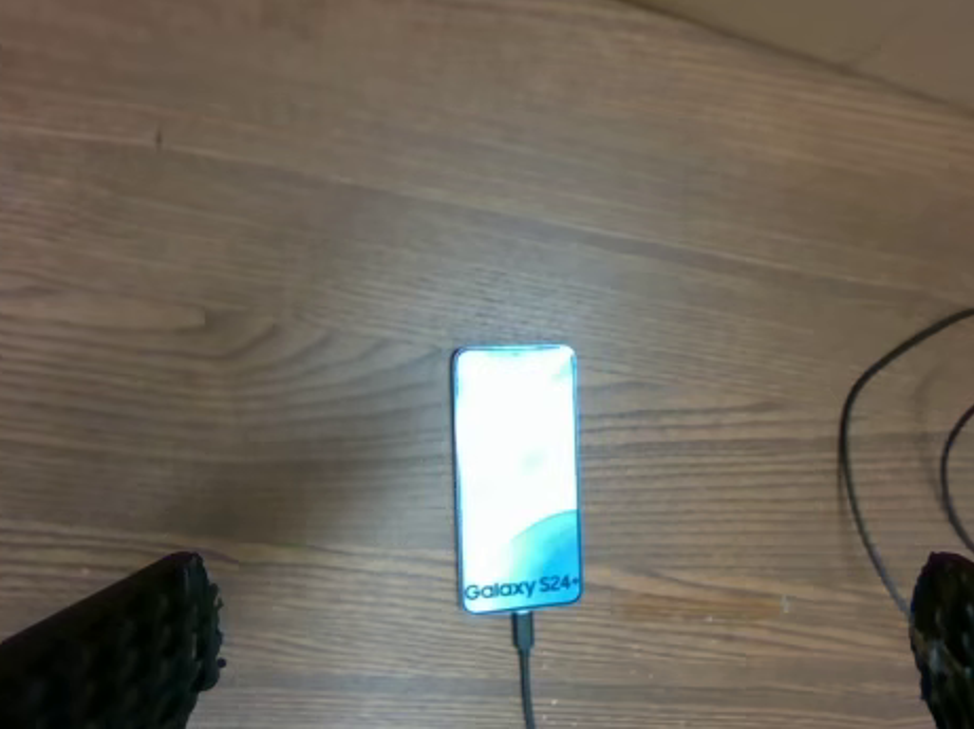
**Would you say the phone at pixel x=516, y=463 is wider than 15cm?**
no

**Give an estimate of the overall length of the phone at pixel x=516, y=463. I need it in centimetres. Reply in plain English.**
It comes to about 15.7cm.

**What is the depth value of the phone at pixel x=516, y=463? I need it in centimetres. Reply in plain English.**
Looks like 41.5cm.

